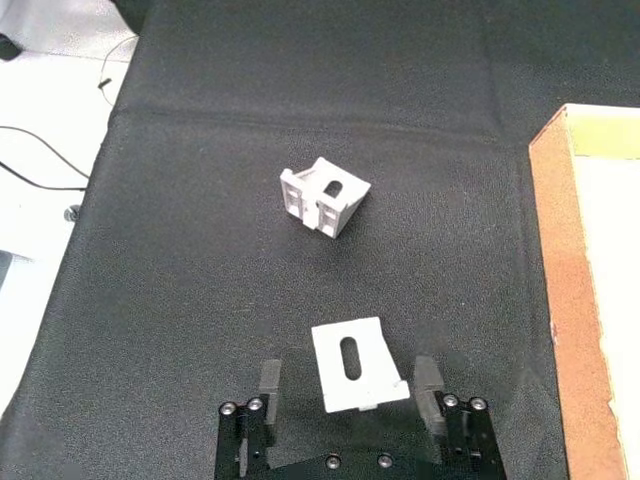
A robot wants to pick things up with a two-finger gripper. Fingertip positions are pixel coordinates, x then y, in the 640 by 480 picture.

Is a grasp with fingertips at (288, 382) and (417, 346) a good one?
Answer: Yes

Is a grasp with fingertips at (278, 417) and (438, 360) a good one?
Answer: Yes

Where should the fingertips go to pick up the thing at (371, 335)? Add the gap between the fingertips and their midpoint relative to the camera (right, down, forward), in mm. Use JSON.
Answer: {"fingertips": [[345, 319], [375, 445]], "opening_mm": 58, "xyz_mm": [19, 66, 185]}

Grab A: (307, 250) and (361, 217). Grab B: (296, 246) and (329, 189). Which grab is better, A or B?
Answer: B

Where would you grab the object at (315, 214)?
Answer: [[297, 247], [324, 186]]

